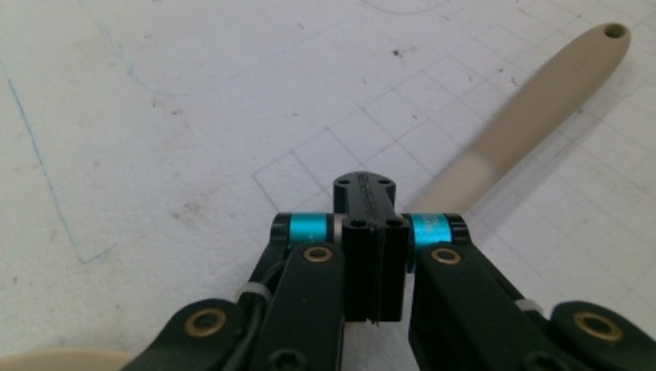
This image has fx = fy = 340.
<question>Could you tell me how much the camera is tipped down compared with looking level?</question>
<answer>about 60 degrees</answer>
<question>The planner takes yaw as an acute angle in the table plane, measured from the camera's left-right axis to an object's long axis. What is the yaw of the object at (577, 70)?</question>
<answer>about 41 degrees</answer>
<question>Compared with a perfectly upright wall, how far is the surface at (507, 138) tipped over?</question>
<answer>about 82 degrees</answer>
